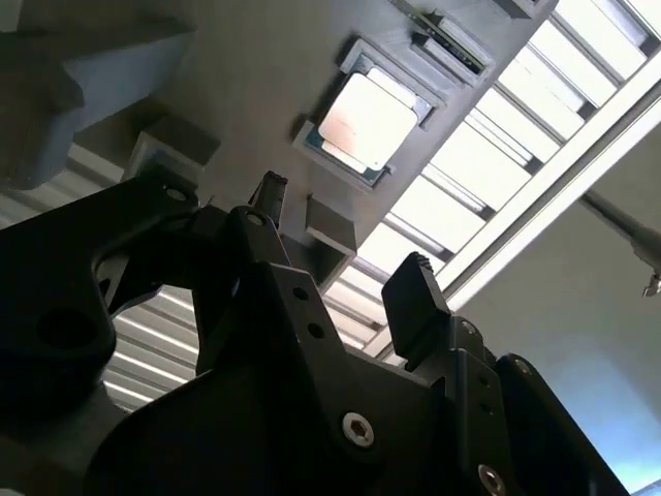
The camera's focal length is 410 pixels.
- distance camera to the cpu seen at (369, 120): 21.4 centimeters
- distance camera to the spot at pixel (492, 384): 9.3 centimeters
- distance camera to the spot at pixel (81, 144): 23.5 centimeters
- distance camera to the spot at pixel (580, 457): 8.5 centimeters
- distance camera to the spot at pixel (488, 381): 9.3 centimeters
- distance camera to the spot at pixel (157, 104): 22.2 centimeters
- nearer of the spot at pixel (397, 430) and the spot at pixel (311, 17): the spot at pixel (397, 430)
